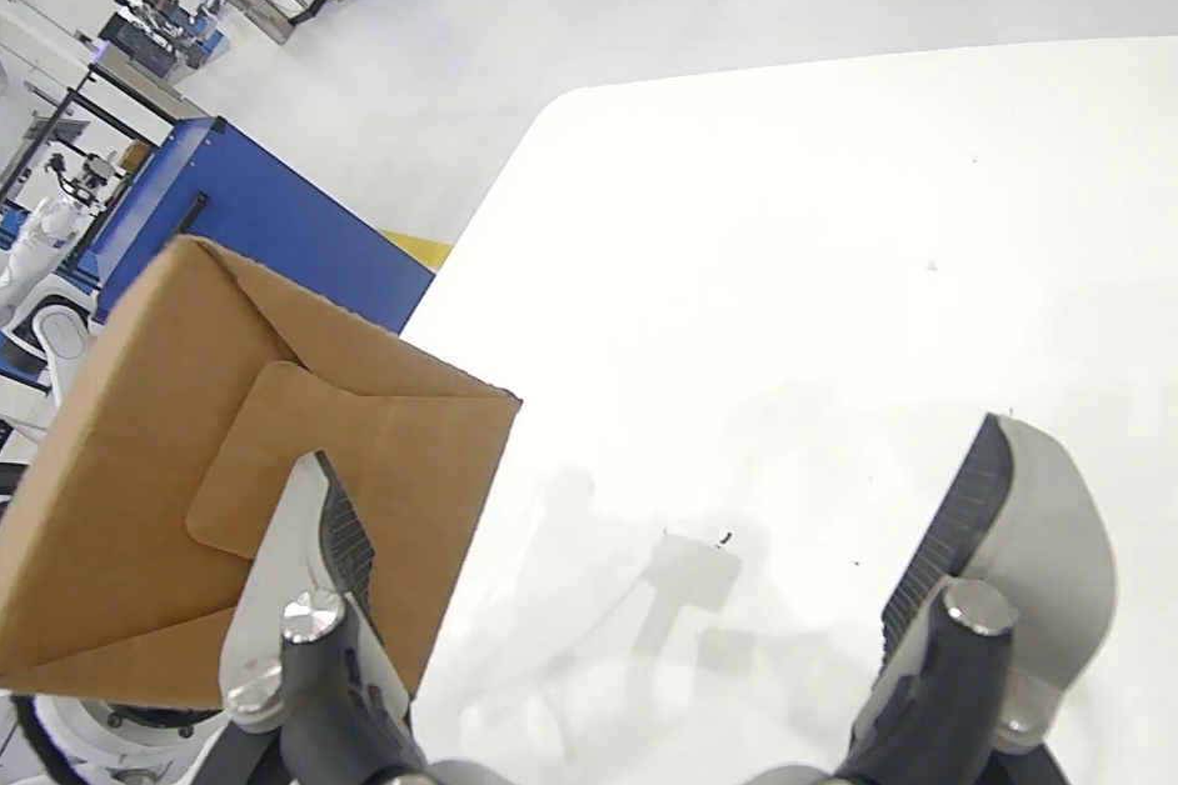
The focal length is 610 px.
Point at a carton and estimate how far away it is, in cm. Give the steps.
Pixel: (211, 485)
Edge pixels: (158, 703), (357, 316)
Apparent span = sqrt((357 - 158)^2 + (703 - 316)^2) = 435 px
Actual span: about 8.6 cm
Distance = focal length * actual span / apparent span = 610 * 8.6 / 435 = 12.1 cm
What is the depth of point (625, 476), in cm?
42.2
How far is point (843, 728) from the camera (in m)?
0.289
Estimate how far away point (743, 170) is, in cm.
48.8
